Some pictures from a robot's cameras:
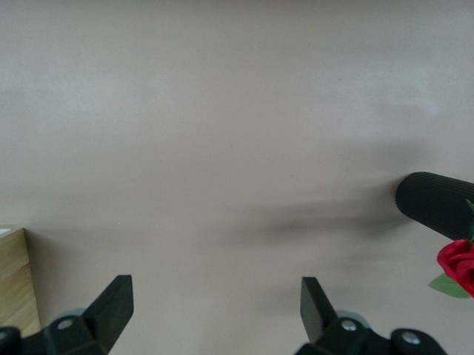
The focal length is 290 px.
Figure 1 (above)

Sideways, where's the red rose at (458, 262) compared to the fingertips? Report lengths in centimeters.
21.4 cm right
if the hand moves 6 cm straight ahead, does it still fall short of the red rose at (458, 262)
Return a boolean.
true
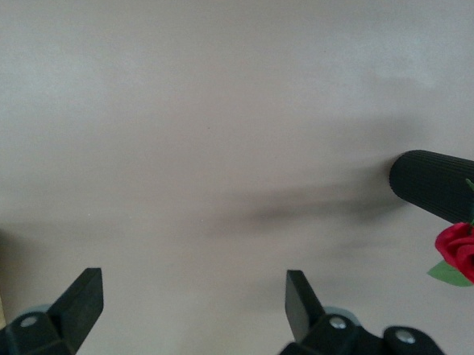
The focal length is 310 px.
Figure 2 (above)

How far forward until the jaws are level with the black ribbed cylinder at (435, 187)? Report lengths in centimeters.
approximately 28.1 cm
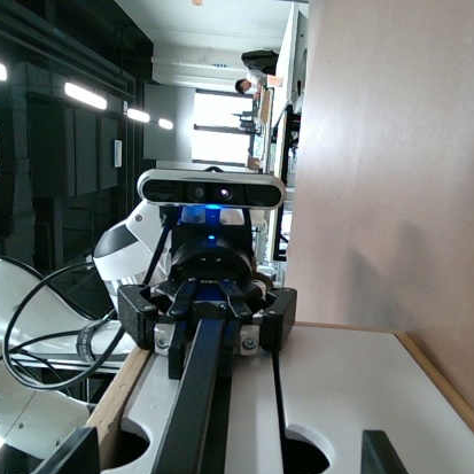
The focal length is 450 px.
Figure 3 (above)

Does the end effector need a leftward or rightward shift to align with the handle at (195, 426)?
left
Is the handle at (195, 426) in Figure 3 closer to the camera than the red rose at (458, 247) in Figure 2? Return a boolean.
true
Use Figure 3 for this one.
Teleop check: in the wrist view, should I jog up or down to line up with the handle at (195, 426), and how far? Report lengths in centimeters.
0.7 cm up
